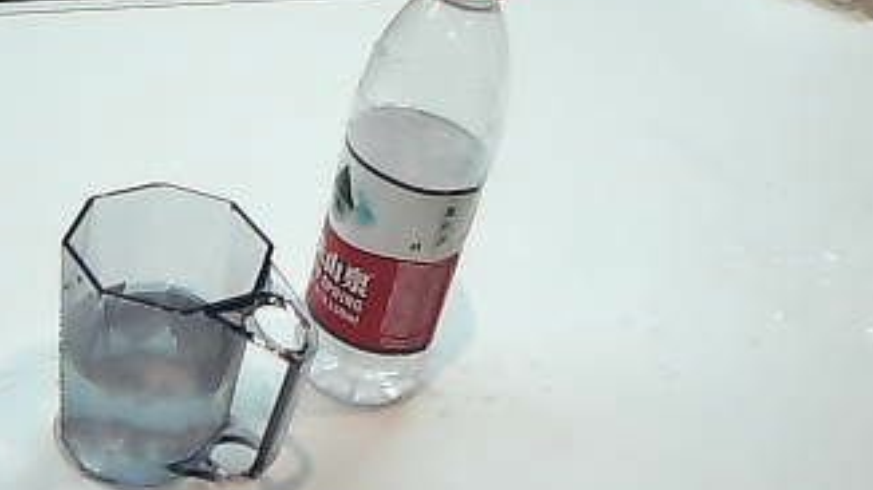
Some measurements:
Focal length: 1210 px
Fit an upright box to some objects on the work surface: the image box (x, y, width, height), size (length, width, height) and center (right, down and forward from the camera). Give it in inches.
- clear glass mug: [56, 185, 257, 302]; [5.6, 3.3, 3.9]; [-3.7, 1.5, 20.4] in

